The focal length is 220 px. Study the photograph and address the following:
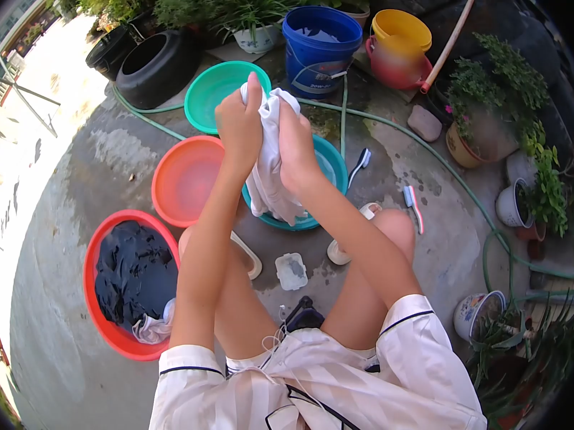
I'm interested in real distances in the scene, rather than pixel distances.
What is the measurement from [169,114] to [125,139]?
0.319m

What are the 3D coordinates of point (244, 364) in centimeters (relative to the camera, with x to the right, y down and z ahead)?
(-8.7, 32.4, 39.2)

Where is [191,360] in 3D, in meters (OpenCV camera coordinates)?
(-0.106, 0.167, 0.195)

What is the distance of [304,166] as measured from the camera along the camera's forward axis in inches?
9.31

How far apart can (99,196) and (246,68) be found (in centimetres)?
105.9

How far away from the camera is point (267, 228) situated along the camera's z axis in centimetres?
82.3

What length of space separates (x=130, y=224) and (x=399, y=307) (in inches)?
35.10

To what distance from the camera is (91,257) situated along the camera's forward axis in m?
0.667

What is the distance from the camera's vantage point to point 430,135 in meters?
0.811

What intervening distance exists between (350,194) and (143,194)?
3.031 ft

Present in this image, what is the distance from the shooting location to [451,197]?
793mm

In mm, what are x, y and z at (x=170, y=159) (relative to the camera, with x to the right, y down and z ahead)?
(-457, -218, 765)

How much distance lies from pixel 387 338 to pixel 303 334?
0.268 metres

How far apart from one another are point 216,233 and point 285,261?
53.1cm

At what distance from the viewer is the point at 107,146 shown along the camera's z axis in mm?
983

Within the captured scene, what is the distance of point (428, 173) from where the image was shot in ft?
2.737

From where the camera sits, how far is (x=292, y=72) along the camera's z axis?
0.829m

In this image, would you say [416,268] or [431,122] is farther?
[431,122]

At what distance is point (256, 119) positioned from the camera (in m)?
0.242
